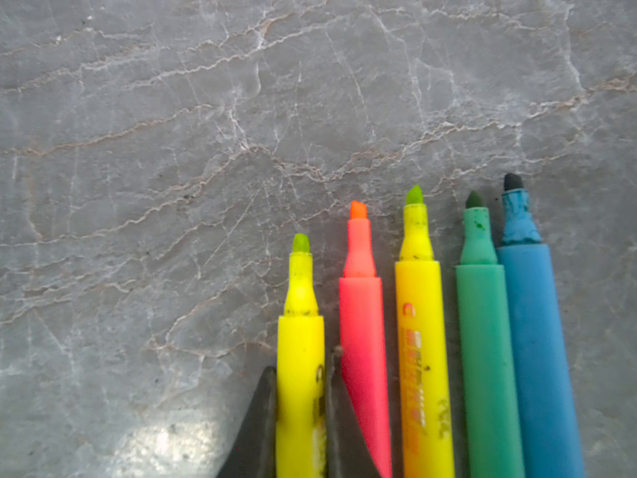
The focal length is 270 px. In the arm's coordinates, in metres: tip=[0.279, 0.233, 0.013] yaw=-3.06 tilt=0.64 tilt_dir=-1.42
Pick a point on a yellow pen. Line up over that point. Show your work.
Yellow pen: pixel (301, 429)
Spot straight below the gripper: (296, 383)
Offset right in the picture ≈ 0.001 m
Offset up in the picture ≈ -0.007 m
Picture right, in the arm's axes = (cos(yaw), sin(yaw)) = (cos(-3.06), sin(-3.06)) = (-0.997, -0.082)
Picture up, in the arm's axes = (-sin(yaw), cos(yaw)) = (0.082, -0.997)
Move = offset right × picture right + offset up × picture up = 0.001 × (-0.997, -0.082) + (-0.007) × (0.082, -0.997) = (-0.002, 0.007) m
New position = tip + move = (0.279, 0.233) + (-0.002, 0.007) = (0.277, 0.240) m
Distance to move = √((-0.002)² + 0.007²) = 0.007 m
Already lined up (within 0.02 m)? 0.007 < 0.02, so yes
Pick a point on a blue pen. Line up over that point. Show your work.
Blue pen: pixel (546, 399)
Spot straight below the gripper: (296, 383)
Offset right in the picture ≈ 0.079 m
Offset up in the picture ≈ -0.002 m
Picture right, in the arm's axes = (cos(yaw), sin(yaw)) = (cos(-3.06), sin(-3.06)) = (-0.997, -0.082)
Picture up, in the arm's axes = (-sin(yaw), cos(yaw)) = (0.082, -0.997)
Move = offset right × picture right + offset up × picture up = 0.079 × (-0.997, -0.082) + (-0.002) × (0.082, -0.997) = (-0.079, -0.004) m
New position = tip + move = (0.279, 0.233) + (-0.079, -0.004) = (0.200, 0.229) m
Distance to move = √((-0.079)² + (-0.004)²) = 0.079 m
Already lined up (within 0.02 m)? 0.079 ≥ 0.02, so no
